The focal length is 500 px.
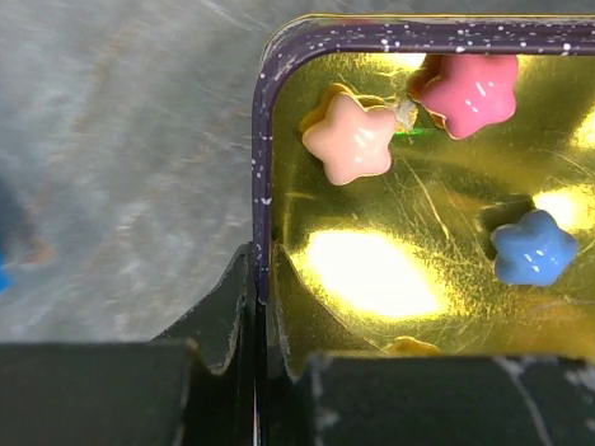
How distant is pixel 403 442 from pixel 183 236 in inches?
8.33

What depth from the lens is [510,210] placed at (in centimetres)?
15.5

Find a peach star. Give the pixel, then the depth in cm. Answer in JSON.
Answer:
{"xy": [351, 137], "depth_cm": 13.2}

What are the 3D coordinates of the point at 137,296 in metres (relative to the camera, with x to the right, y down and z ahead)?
(-0.079, 0.036, 0.245)

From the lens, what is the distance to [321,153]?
0.445 feet

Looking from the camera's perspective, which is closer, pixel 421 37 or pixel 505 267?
pixel 421 37

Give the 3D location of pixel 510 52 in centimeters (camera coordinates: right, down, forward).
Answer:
(4.0, -3.2, 9.4)

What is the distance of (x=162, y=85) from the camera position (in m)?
0.218

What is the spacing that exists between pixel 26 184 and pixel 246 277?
0.180 metres

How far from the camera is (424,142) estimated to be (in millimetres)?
144

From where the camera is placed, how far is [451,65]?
12.5 centimetres

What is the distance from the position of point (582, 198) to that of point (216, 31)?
153 millimetres

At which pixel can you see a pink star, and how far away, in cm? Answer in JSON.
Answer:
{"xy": [468, 93], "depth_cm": 12.4}

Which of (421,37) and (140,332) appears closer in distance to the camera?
(421,37)

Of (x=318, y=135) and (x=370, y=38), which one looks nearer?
(x=370, y=38)

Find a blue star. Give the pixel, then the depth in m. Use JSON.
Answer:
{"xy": [532, 248], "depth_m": 0.147}

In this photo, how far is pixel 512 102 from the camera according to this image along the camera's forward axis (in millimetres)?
127

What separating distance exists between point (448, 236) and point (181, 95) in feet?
0.430

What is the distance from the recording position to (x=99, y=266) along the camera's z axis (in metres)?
0.244

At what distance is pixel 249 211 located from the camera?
0.229 metres
